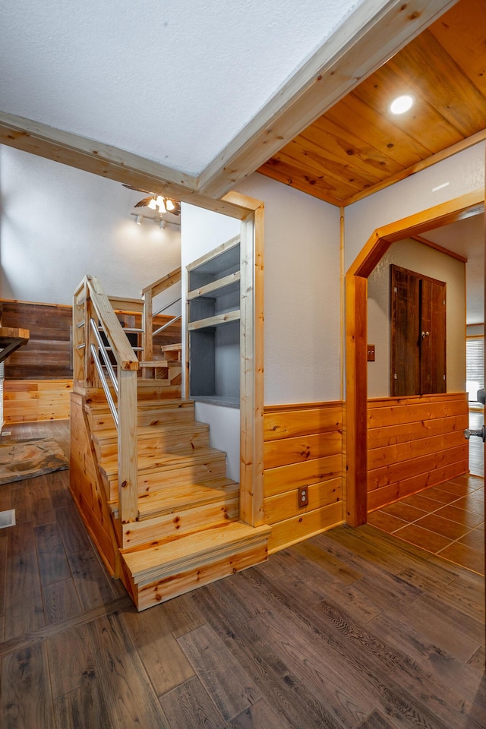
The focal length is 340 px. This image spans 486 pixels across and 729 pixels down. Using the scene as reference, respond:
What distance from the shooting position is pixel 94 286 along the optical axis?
2281 mm

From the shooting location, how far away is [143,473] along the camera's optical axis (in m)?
2.06

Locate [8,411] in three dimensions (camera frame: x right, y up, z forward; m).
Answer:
(-3.79, -0.77, 5.49)

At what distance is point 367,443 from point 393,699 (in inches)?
62.9

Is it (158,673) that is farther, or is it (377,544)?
(377,544)

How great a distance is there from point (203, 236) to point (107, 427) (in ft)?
5.44

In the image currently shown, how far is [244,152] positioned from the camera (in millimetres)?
1489

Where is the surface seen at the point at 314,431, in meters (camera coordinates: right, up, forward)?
(0.50, -0.47, 2.38)

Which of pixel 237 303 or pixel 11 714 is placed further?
pixel 237 303

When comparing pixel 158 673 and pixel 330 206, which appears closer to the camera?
pixel 158 673

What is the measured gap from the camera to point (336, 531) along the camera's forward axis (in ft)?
7.96

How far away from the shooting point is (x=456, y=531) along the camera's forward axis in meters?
2.45

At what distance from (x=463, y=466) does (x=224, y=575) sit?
327cm

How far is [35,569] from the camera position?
1965 mm

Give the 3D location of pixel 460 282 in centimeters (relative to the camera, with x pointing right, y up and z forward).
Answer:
(260, 97, 404)

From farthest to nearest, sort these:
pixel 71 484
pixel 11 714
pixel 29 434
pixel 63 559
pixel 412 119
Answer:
pixel 29 434 > pixel 71 484 > pixel 63 559 > pixel 412 119 > pixel 11 714

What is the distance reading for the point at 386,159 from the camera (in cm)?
204

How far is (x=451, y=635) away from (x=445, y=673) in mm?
231

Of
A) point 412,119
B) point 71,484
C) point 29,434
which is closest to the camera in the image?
point 412,119

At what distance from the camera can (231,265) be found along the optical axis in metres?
2.78

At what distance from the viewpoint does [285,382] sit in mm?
2250

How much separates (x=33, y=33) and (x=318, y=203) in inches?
73.0

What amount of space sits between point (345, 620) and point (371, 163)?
8.18 feet
